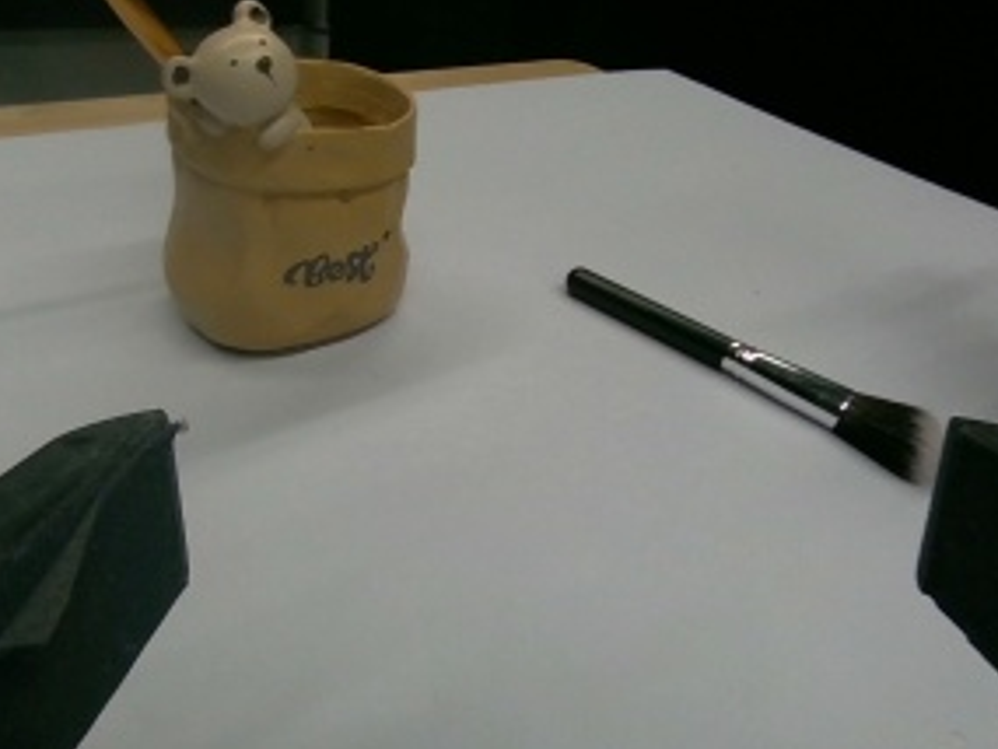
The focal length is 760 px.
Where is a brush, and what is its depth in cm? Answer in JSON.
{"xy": [880, 428], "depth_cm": 25.5}
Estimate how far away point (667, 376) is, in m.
0.284
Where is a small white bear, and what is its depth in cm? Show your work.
Pixel: (236, 78)
Edges: (200, 124), (289, 50)
Span in the image = sqrt((289 - 200)^2 + (124 - 50)^2) = 116 px
True span ≈ 3.2 cm
Distance = focal length * true span / span in the image = 760 * 3.2 / 116 = 21.0 cm
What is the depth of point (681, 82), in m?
0.617
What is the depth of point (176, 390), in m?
0.239
